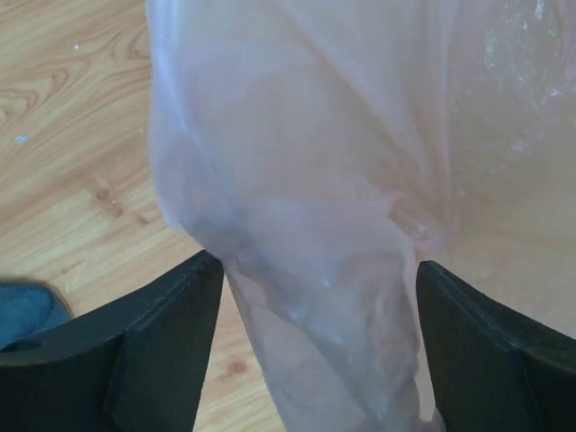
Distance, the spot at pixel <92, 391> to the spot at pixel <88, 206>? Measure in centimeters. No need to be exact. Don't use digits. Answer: Thirty-three centimetres.
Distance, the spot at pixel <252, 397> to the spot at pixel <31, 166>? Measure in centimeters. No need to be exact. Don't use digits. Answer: Twenty-six centimetres.
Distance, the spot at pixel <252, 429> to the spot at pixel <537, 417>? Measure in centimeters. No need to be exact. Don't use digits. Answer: Thirty-seven centimetres.
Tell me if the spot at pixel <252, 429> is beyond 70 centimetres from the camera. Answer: No.
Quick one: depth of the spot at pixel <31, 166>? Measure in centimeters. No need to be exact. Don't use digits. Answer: Thirty-seven centimetres.
